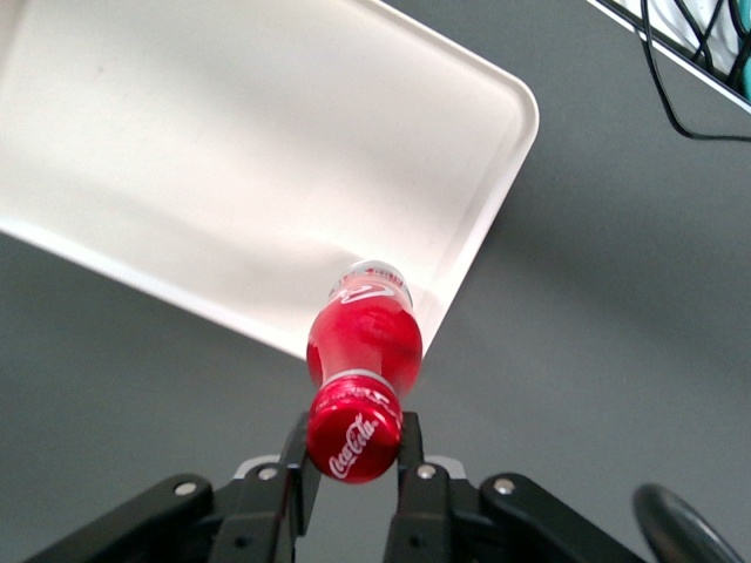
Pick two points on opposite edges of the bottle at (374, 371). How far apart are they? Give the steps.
Actual size: about 4.2 cm
Edges: (310, 371), (418, 371)
Size in the image = 418 - 310 = 108 px
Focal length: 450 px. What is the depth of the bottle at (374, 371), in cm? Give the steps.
Distance from the camera = focal length * actual size / size in the image = 450 * 4.2 / 108 = 17.5 cm
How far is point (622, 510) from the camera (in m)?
0.425
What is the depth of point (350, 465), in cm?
12.5
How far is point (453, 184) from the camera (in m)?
0.354
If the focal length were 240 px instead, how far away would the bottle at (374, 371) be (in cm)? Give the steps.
Distance from the camera = focal length * actual size / size in the image = 240 * 4.2 / 108 = 9.3 cm
